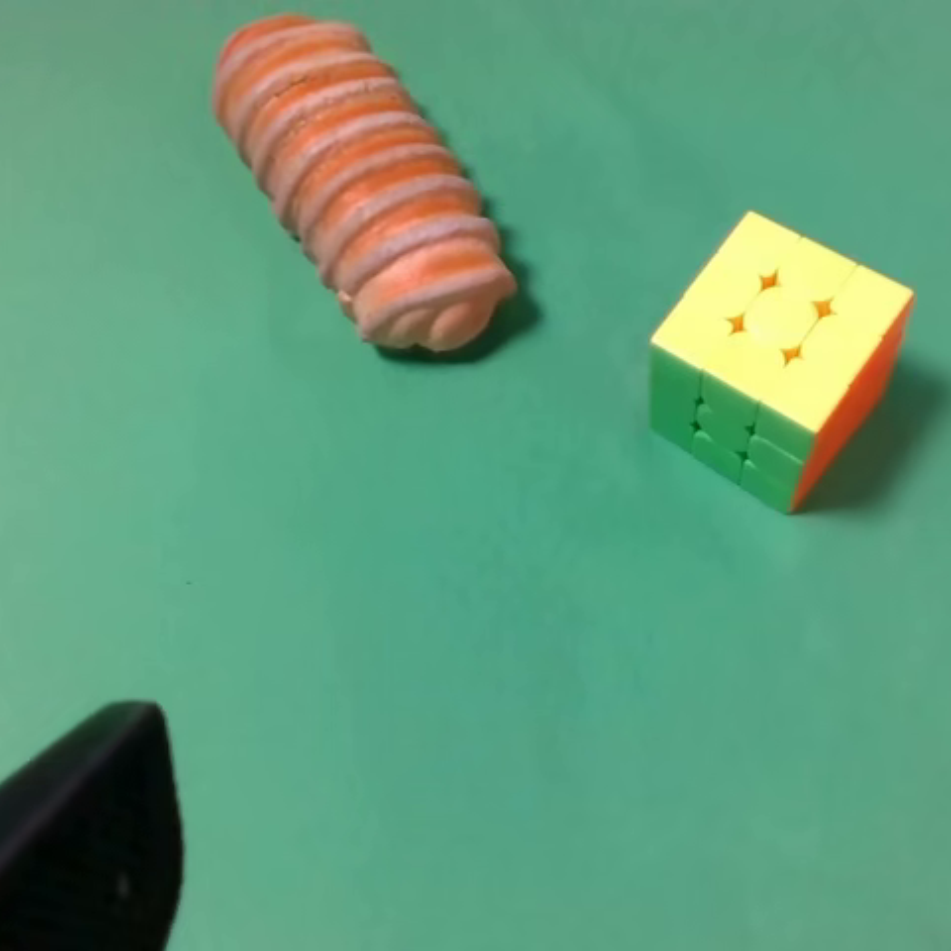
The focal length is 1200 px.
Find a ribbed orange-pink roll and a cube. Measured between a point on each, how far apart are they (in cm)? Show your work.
Ribbed orange-pink roll: pixel (371, 193), depth ≈ 35.3 cm
Cube: pixel (777, 347), depth ≈ 30.6 cm
Offset across the image ≈ 12.0 cm
Depth offset = 35.3 - 30.6 = 4.7 cm
Total distance = sqrt(offset across the image^2 + depth offset^2) = sqrt(12.0^2 + 4.7^2) = 12.9 cm
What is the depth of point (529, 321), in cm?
38.0
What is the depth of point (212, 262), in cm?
39.9
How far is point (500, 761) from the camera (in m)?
0.316
